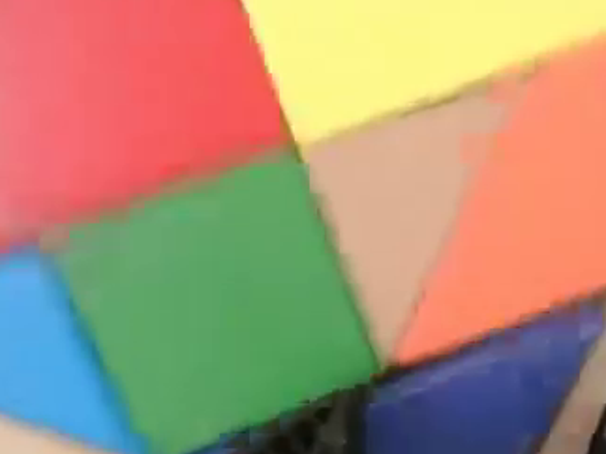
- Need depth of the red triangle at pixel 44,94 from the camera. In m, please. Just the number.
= 0.12
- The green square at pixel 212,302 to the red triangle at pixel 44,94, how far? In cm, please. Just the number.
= 4
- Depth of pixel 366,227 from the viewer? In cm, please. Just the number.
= 12
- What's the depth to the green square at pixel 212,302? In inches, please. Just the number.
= 5
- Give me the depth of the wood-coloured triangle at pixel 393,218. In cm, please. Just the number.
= 12
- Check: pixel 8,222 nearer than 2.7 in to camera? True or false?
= false
